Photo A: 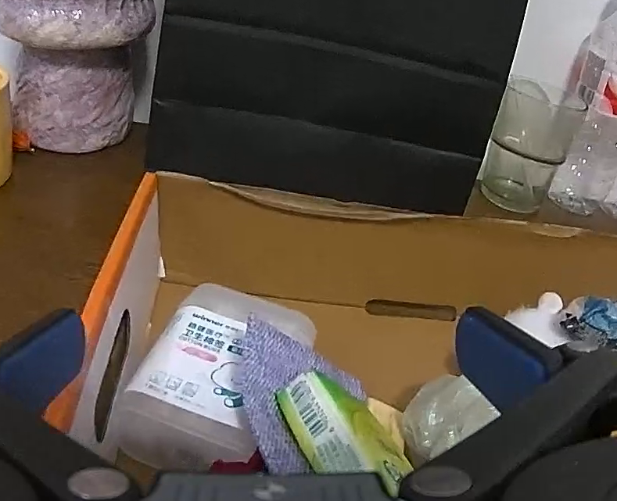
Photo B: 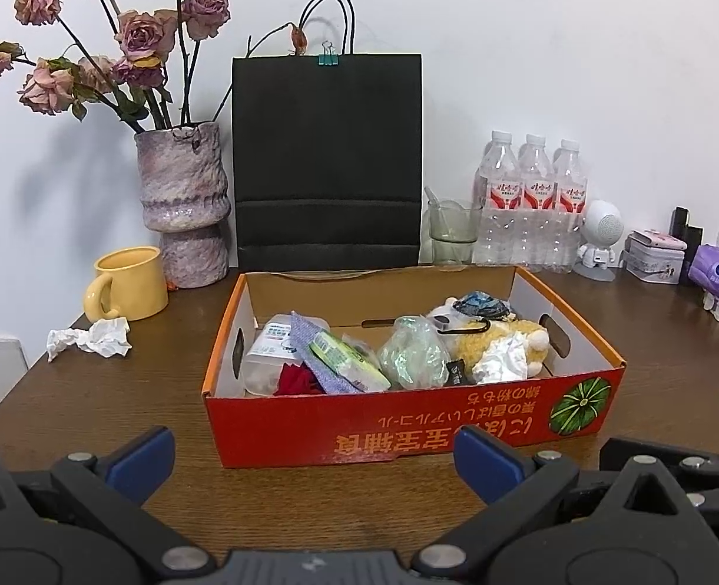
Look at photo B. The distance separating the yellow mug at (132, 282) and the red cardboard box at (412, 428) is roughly 0.408 m.
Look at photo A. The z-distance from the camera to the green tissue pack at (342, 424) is 0.200 m.
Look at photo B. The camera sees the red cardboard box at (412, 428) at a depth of 0.305 m.
